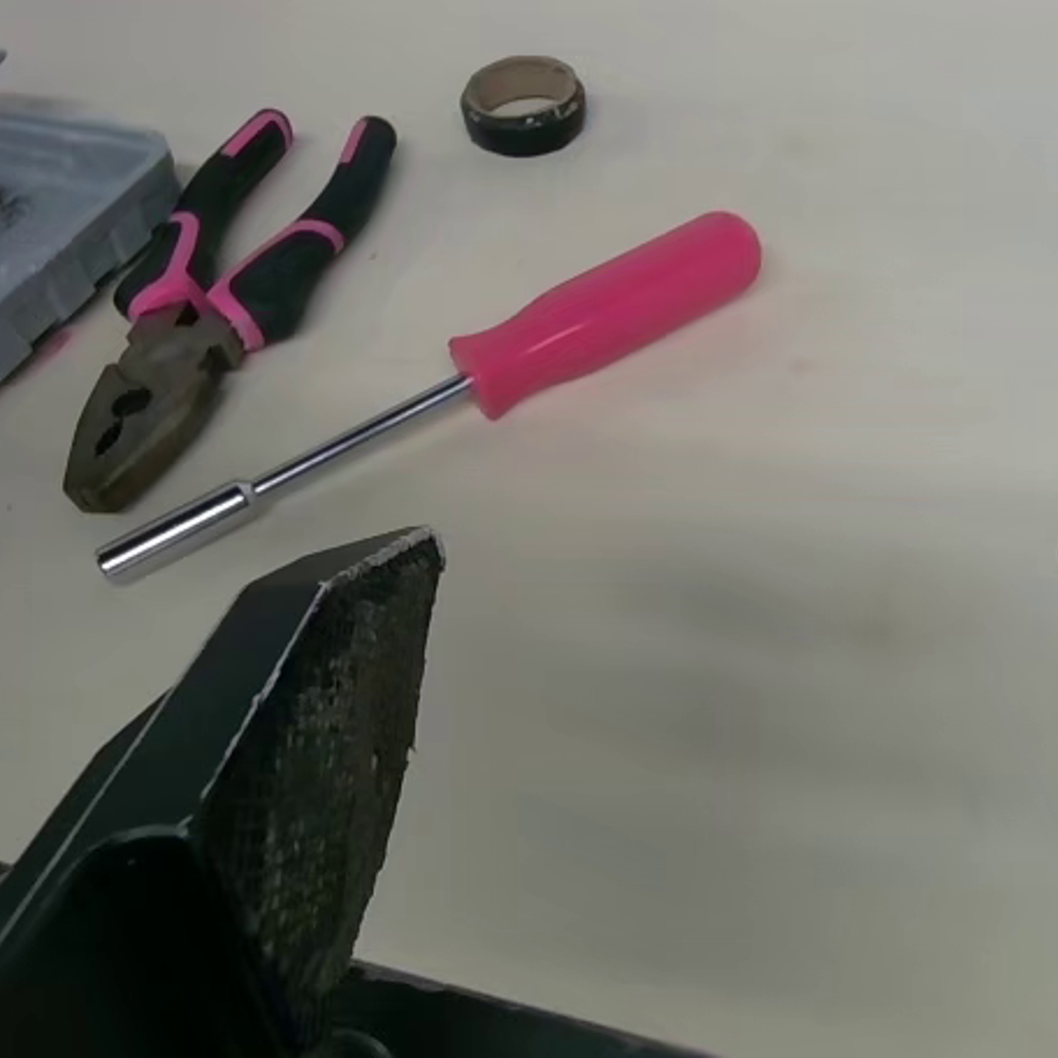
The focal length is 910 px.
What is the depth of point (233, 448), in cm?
22.2
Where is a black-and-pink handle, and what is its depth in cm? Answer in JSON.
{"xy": [261, 298], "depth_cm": 23.8}
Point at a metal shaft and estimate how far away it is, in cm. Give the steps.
Pixel: (235, 502)
Opposite edges: (103, 569), (468, 387)
Apparent size = √((468 - 103)² + (569 - 387)²) = 408 px
Physical size ≈ 8.9 cm
Distance = focal length · physical size / apparent size = 910 · 8.9 / 408 = 19.9 cm
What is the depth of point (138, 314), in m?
0.23
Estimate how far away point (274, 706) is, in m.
0.06
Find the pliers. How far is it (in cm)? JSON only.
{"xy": [193, 316], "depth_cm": 23.7}
